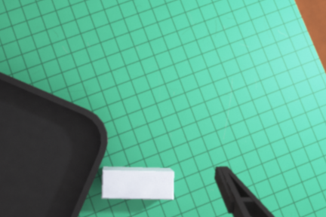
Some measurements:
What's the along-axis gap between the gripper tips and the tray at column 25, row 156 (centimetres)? 20.7 centimetres
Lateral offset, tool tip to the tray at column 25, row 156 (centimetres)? 11.4 centimetres to the left
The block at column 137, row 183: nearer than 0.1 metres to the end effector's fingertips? no
